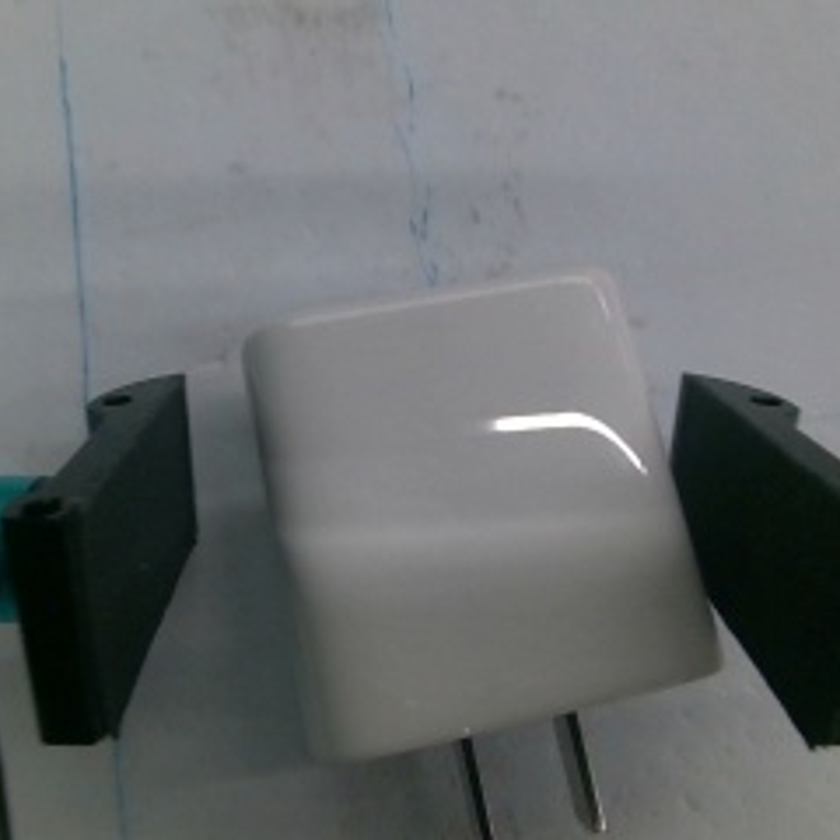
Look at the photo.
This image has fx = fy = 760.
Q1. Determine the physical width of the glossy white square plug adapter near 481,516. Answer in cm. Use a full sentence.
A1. The glossy white square plug adapter near 481,516 is approximately 4.2cm in width.

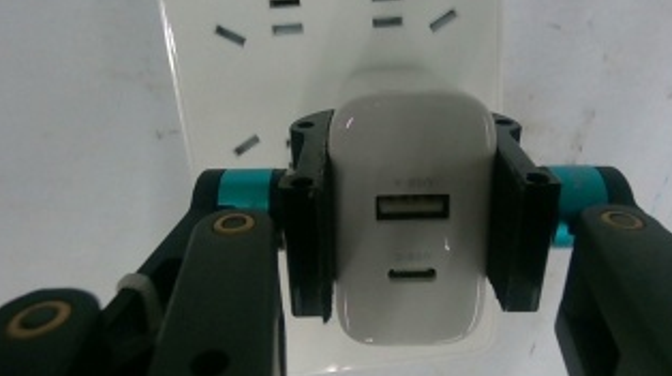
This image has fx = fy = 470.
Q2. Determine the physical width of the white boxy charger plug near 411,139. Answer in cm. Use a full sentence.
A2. The white boxy charger plug near 411,139 is approximately 2.7cm in width.

